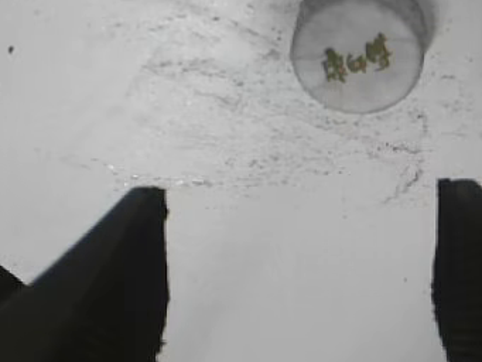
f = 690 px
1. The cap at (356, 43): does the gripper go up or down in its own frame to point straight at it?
up
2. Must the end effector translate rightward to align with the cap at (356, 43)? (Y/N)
Y
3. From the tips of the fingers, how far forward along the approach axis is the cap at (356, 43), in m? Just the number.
0.036
